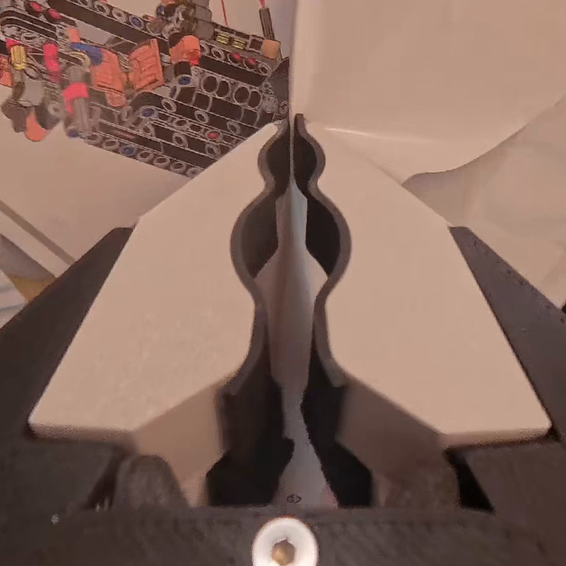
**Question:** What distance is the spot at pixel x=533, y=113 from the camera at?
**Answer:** Its depth is about 0.140 meters.

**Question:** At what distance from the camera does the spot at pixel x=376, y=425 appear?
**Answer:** The spot at pixel x=376, y=425 sits about 0.074 meters away.

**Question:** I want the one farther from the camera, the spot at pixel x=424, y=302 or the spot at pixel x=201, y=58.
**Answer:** My answer is the spot at pixel x=201, y=58.

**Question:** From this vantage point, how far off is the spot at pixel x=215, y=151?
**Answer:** That's 0.155 meters.

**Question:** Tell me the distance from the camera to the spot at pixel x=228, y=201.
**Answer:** The depth is 0.100 meters.

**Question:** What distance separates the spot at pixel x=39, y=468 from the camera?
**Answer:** 0.065 meters or so.

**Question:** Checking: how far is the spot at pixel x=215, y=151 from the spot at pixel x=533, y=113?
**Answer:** Somewhere around 0.089 meters.

